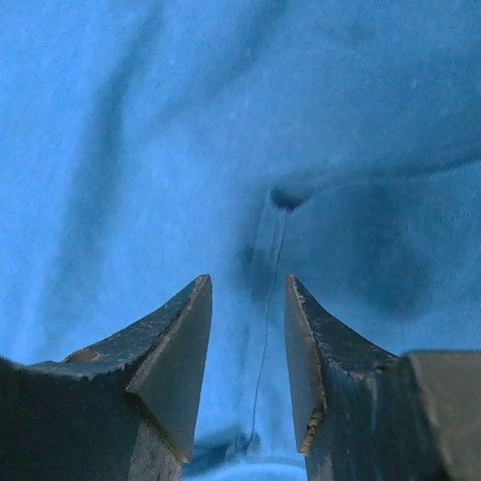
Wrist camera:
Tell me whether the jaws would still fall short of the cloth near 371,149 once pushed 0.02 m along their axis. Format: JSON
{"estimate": true}
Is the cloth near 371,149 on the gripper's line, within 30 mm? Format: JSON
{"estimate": false}
